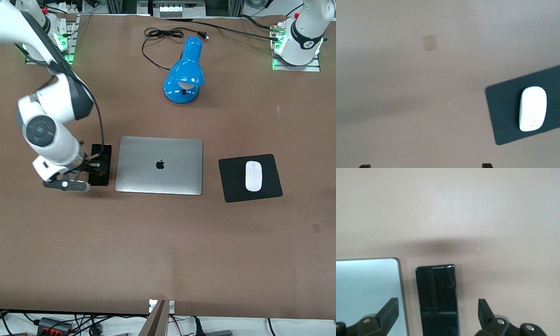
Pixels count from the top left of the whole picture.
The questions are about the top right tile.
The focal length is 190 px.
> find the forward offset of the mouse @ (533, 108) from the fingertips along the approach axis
Something like 26.3 centimeters.
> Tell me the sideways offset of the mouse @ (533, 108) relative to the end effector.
Around 22.4 centimeters to the right.
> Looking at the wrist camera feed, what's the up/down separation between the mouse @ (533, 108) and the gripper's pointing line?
Should be 1.3 centimeters up.
